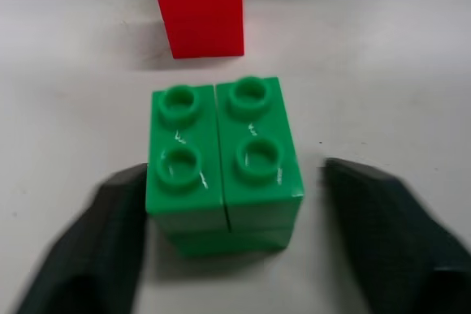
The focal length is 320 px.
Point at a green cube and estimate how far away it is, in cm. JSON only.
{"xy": [263, 189], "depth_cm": 6.7}
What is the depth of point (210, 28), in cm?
12.1
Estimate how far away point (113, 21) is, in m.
0.148
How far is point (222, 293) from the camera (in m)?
0.083
